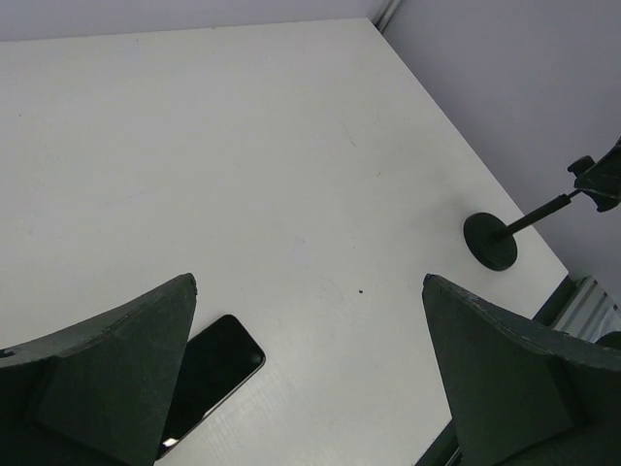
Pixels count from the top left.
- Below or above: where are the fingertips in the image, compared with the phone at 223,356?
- above
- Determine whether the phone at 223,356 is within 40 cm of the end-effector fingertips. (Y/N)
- Y
